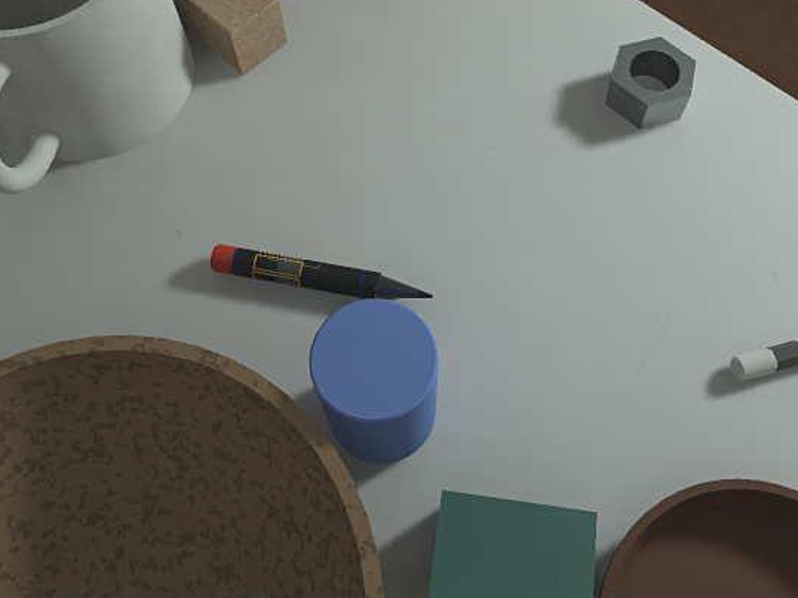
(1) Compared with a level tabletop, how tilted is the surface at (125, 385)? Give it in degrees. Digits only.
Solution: 54
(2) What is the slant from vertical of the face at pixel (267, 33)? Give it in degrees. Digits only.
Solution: 0
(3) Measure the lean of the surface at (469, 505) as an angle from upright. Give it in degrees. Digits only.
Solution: 90
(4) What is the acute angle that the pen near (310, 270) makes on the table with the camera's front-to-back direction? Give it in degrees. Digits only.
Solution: 75
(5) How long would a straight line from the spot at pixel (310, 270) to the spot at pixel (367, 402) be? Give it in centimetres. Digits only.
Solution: 8.5
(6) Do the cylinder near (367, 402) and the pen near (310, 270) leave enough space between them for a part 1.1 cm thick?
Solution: Yes.
